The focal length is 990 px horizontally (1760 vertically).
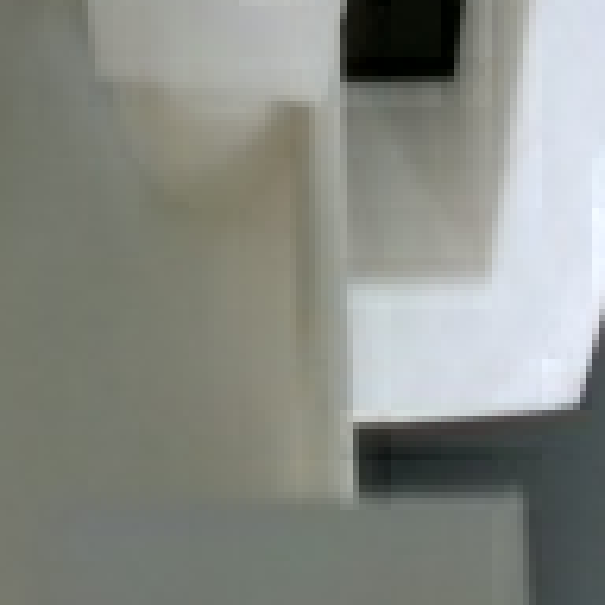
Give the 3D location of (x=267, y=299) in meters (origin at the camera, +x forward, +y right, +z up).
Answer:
(0.121, -0.004, 0.000)

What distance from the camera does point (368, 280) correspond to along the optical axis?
16.3cm

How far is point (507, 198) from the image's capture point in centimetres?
15.4

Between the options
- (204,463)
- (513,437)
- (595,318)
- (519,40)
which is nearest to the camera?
(204,463)

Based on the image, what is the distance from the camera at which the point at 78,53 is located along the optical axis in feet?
0.41

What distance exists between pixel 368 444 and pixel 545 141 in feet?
0.27

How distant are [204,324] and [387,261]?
51mm

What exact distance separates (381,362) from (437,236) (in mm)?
15

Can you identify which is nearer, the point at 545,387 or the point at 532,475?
the point at 545,387

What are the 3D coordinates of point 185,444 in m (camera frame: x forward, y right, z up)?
(0.119, -0.014, -0.010)

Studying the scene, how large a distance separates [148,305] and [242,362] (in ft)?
0.04

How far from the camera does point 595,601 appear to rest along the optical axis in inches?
9.90

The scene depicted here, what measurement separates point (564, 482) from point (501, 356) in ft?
0.23

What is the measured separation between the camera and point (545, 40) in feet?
0.47

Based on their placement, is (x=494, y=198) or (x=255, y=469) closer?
(x=255, y=469)

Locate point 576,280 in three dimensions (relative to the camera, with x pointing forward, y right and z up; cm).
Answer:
(16.2, 4.3, 0.2)

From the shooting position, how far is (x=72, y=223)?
0.12 meters

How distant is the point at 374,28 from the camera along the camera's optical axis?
0.17m

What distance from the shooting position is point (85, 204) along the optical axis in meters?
0.12

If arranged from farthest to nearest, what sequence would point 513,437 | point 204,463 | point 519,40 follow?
point 513,437 → point 519,40 → point 204,463

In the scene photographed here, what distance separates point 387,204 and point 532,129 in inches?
1.12

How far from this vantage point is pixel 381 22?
17.4 centimetres

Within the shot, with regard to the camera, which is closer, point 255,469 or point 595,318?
point 255,469
